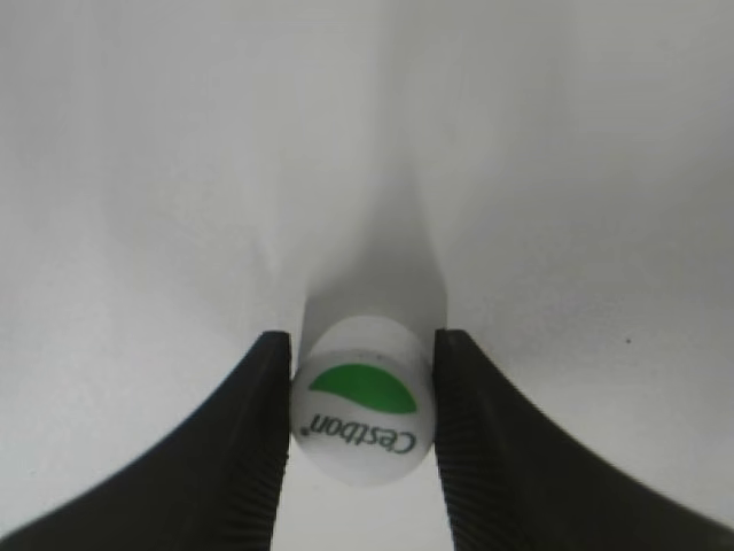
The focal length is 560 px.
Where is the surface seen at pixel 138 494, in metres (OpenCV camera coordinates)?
(-0.027, 0.028, 0.066)

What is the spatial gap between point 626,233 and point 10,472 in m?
0.161

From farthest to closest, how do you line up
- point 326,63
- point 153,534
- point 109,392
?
point 109,392, point 326,63, point 153,534

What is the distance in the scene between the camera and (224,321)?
5.09 inches

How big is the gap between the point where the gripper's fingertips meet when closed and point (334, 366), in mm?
10

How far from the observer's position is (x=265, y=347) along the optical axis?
0.108 m

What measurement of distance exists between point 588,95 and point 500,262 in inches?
1.44

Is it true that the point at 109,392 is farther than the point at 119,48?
Yes

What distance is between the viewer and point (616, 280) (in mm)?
118

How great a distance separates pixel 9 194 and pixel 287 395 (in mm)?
74

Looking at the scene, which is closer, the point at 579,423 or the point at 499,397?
the point at 499,397

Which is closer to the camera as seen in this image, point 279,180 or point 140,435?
point 279,180

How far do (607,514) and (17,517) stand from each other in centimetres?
15.6

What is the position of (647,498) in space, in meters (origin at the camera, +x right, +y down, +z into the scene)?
(0.032, 0.028, 0.065)

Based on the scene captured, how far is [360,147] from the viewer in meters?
0.115

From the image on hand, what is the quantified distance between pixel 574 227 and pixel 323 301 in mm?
55

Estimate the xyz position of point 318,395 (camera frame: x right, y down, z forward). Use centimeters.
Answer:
(-1.0, 2.8, 11.4)

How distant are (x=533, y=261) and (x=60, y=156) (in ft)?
0.337

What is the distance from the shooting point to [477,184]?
11.5 cm

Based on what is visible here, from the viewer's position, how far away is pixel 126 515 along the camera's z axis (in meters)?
0.061

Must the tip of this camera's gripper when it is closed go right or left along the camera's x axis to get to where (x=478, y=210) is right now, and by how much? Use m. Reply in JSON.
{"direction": "right", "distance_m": 0.024}

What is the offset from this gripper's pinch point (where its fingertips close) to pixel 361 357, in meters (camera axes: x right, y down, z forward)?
(0.000, -0.005, -0.009)

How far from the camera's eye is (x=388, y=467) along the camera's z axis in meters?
0.116

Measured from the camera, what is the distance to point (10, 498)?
14.9 cm

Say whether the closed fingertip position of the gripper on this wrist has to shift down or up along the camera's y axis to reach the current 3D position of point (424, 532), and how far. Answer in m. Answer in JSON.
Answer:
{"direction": "down", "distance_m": 0.044}

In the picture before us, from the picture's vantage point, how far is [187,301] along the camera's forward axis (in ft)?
0.422

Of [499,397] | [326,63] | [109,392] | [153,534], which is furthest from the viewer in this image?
[109,392]
